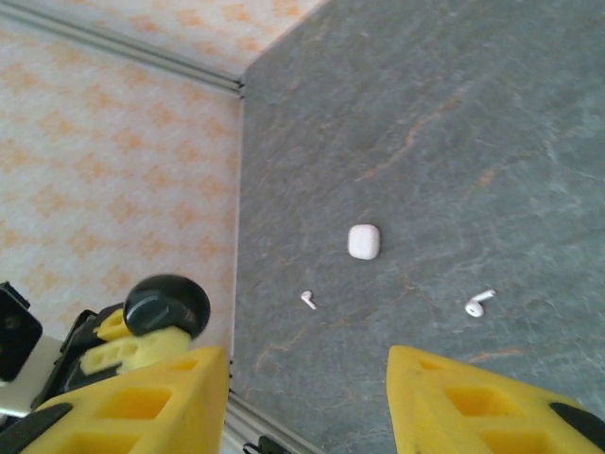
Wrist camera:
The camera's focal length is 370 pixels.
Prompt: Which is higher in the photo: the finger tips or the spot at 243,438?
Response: The finger tips are higher in the photo.

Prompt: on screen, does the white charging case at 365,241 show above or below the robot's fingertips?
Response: In the 2D image, the white charging case at 365,241 is above the robot's fingertips.

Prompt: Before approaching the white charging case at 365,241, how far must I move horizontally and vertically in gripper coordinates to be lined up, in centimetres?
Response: The gripper should go 7.5 centimeters to the right and 15.4 centimeters down.

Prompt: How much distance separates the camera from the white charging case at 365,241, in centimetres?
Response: Looks like 47.2 centimeters.

